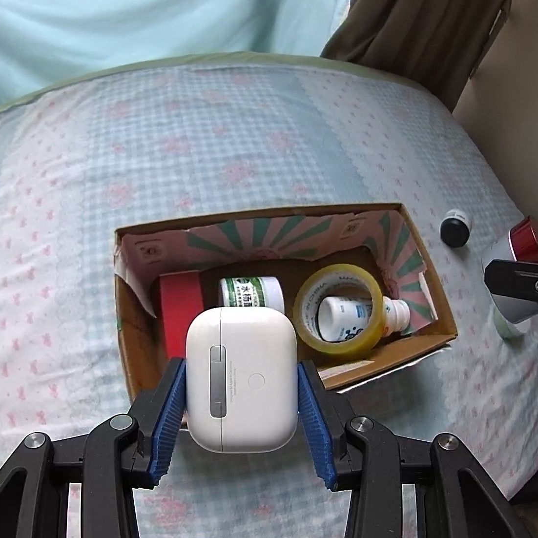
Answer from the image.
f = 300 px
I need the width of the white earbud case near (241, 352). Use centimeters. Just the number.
4.0
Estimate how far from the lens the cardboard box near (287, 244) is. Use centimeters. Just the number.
33.3
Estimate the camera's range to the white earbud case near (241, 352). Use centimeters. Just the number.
10.6
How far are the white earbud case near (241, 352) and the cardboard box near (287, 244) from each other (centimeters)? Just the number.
24.4
